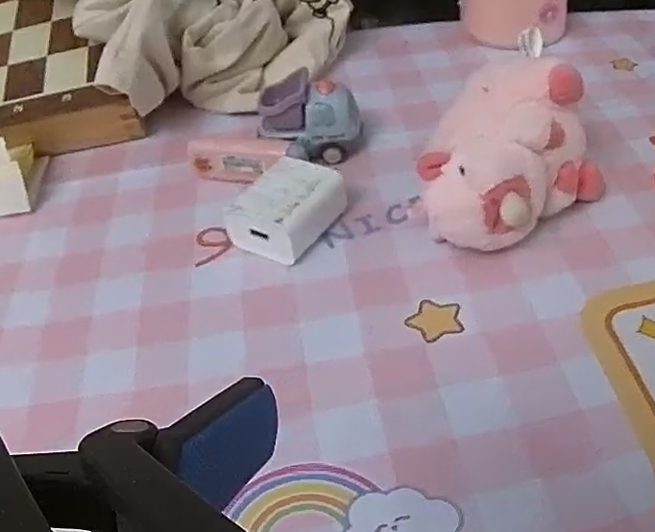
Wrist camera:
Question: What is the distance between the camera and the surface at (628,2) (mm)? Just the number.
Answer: 601

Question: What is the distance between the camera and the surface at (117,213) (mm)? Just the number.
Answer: 411

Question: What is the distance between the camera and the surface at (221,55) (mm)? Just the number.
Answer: 470

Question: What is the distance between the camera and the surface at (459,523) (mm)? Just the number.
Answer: 242

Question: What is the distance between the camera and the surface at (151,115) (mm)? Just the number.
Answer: 495

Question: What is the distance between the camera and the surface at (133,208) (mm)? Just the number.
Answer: 411

